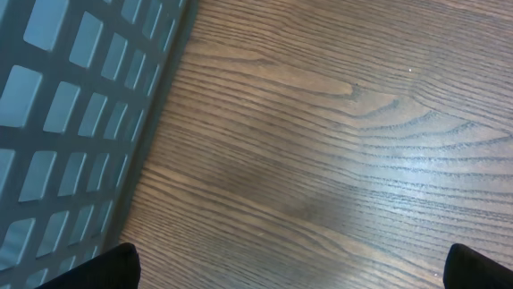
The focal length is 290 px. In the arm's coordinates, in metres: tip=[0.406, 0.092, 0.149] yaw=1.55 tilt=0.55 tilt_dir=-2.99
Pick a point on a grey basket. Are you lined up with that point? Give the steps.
Grey basket: pixel (92, 47)
Going straight down, the gripper lands at: (305, 211)
Offset right in the picture: about -0.108 m
Offset up in the picture: about 0.095 m
Picture right, in the arm's axes = (cos(yaw), sin(yaw)) = (cos(1.55), sin(1.55)) = (0.021, 1.000)
Picture up, in the arm's axes = (-sin(yaw), cos(yaw)) = (-1.000, 0.021)
Move = offset right * picture right + offset up * picture up = -0.108 * (0.021, 1.000) + 0.095 * (-1.000, 0.021) = (-0.097, -0.106) m
Goal = tip + move = (0.406, 0.092) + (-0.097, -0.106) = (0.309, -0.014) m
Distance to move = sqrt((-0.097)^2 + (-0.106)^2) = 0.144 m
Lined up (within 0.02 m)? 0.144 >= 0.02, so no
